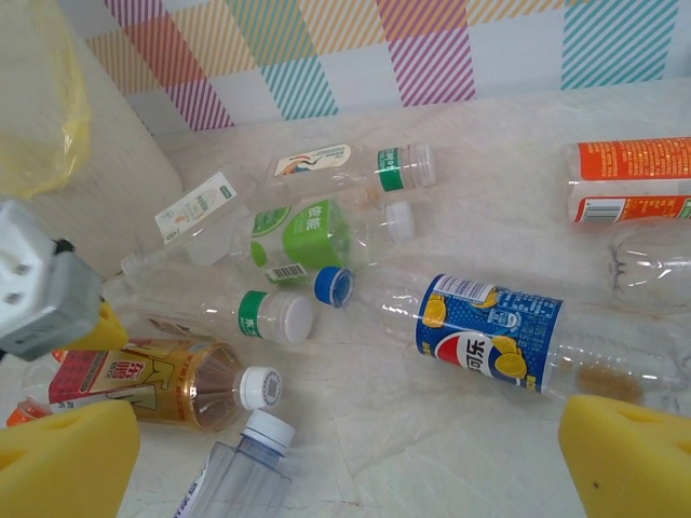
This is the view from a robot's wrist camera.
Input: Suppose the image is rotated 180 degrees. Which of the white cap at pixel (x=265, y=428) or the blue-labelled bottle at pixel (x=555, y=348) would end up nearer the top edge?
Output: The white cap.
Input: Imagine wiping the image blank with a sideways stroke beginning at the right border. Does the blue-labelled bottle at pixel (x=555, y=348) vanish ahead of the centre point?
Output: Yes.
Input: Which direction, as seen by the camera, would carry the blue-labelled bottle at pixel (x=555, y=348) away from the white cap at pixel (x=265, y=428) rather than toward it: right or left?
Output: Right.
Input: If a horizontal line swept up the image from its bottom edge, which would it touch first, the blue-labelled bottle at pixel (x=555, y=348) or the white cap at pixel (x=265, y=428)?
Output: The white cap.
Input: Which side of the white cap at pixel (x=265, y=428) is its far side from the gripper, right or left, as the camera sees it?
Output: Left.
